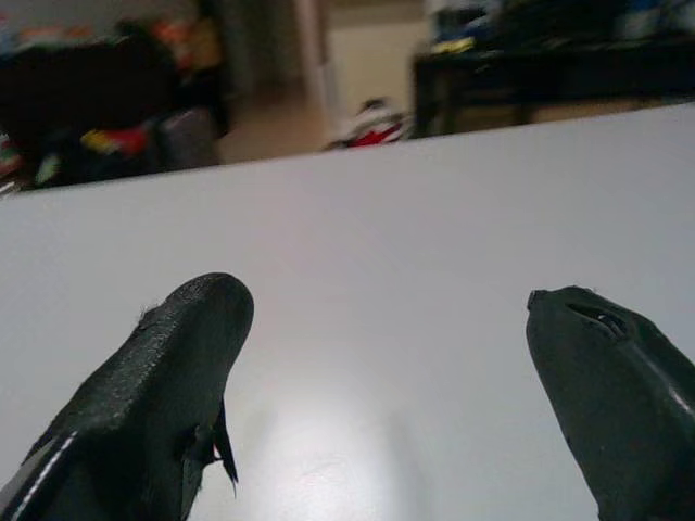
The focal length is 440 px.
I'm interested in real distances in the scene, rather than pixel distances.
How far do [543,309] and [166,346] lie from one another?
2.91 inches

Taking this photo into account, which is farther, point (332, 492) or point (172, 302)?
point (332, 492)

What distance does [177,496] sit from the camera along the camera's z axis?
6.8 cm

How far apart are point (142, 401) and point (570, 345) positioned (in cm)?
7.4

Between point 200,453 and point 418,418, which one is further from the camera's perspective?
point 418,418

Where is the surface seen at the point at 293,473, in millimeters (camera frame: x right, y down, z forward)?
(-27, 100, 206)

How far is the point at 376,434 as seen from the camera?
22.1 centimetres

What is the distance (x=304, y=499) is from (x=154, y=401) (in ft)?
0.518

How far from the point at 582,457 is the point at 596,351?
1.9cm

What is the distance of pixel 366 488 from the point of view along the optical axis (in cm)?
19.7

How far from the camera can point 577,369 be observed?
3.22 inches

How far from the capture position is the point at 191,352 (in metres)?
0.073

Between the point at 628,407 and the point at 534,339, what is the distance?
3.0 cm

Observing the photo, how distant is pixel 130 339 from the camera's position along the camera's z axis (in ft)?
0.240

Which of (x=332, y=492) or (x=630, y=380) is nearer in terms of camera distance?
(x=630, y=380)

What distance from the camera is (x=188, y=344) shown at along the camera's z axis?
0.073 meters

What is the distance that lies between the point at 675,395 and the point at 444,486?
154 millimetres

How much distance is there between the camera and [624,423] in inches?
2.74

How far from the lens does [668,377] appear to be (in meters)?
0.064

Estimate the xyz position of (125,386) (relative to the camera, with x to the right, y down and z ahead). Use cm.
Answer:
(-3.1, 1.8, 6.1)

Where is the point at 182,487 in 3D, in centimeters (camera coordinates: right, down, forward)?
(-2.7, 3.6, 6.9)
